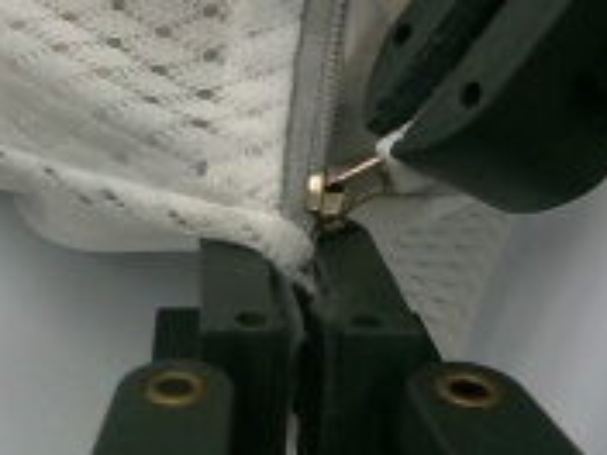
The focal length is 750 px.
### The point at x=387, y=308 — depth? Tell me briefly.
Estimated at 8.1cm.

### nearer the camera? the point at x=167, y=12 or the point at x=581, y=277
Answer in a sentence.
It looks like the point at x=167, y=12 is nearer.

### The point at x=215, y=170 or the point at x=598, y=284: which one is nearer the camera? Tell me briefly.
The point at x=215, y=170, it seems.

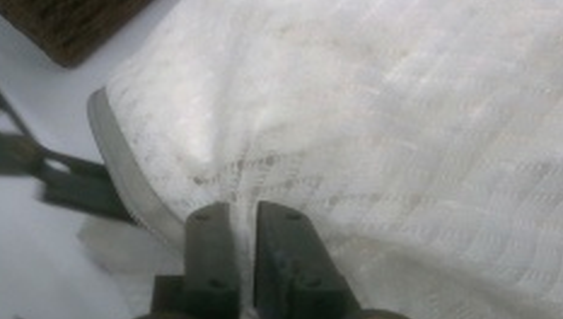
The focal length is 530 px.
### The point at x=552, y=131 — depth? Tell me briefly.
Estimated at 12.6cm.

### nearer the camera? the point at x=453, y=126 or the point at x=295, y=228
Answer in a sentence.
It looks like the point at x=295, y=228 is nearer.

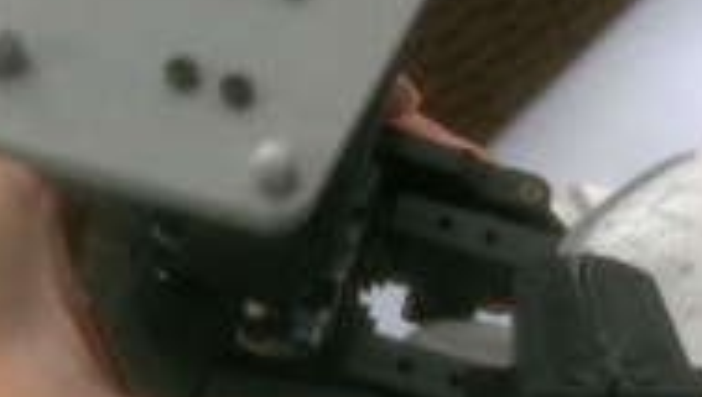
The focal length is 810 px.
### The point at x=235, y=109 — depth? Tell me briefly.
Estimated at 10.9cm.

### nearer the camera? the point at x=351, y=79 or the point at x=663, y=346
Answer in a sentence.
It looks like the point at x=663, y=346 is nearer.

